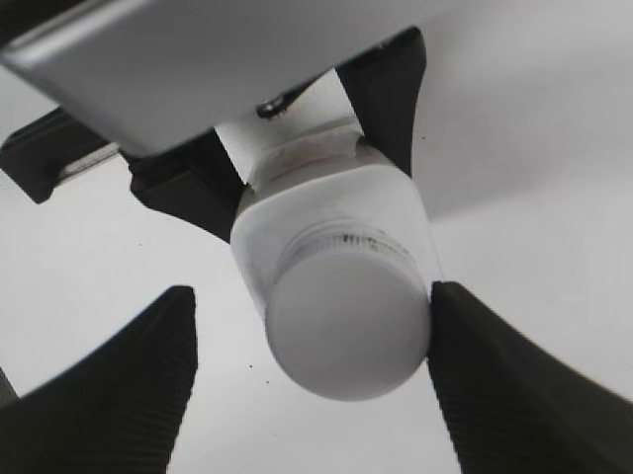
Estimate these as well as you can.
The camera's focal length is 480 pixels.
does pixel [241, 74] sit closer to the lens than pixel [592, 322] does Yes.
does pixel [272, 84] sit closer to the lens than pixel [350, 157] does Yes.
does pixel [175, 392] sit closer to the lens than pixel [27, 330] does Yes.
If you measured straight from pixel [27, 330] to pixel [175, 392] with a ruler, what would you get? 7.7 in.
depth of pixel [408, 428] 10.8 in.
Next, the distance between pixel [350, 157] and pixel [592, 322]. 7.2 in.
